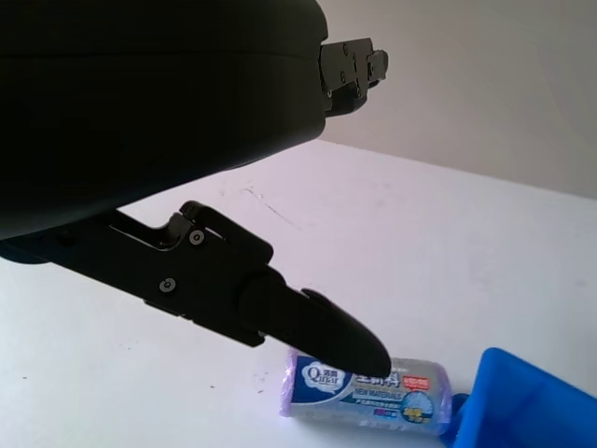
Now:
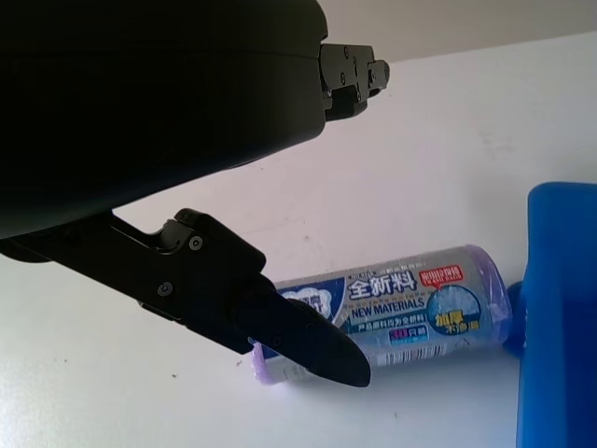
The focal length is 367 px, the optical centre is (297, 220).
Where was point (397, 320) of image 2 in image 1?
[381, 403]
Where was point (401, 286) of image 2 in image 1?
[390, 382]
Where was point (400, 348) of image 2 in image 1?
[377, 420]
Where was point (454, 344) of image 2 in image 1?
[410, 427]
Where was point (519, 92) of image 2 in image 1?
[511, 241]
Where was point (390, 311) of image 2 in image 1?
[379, 396]
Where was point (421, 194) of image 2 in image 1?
[417, 303]
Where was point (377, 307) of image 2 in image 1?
[371, 391]
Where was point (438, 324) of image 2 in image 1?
[405, 413]
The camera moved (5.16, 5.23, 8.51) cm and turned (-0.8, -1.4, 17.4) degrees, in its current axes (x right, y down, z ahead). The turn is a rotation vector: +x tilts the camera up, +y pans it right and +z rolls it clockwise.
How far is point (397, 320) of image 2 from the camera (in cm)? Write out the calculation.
Same point in image 1: (381, 403)
Lens distortion: small
Corrected for the turn = (381, 403) rotated by (0.8, 1.4, -17.4) degrees = (440, 363)
Disparity in x = 440 - 397 = 43 px
Pixels from centre = 440 - 297 = 143 px
Depth = (focal length · move right - pixels from centre · move ahead) / disparity = (367 · 5.16 - 143 · 8.51) / 43 = (1893.72 - 1216.93) / 43 = 676.79 / 43 = 15.7 cm
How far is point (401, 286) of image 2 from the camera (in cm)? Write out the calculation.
Same point in image 1: (390, 382)
Lens distortion: small
Corrected for the turn = (390, 382) rotated by (0.8, 1.4, -17.4) degrees = (443, 341)
Disparity in y = 341 - 286 = 55 px
Pixels from centre = 341 - 220 = 121 px
Depth = (focal length · move down - pixels from centre · move ahead) / disparity = (367 · 5.23 - 121 · 8.51) / 55 = (1919.41 - 1029.71) / 55 = 889.7 / 55 = 16.2 cm
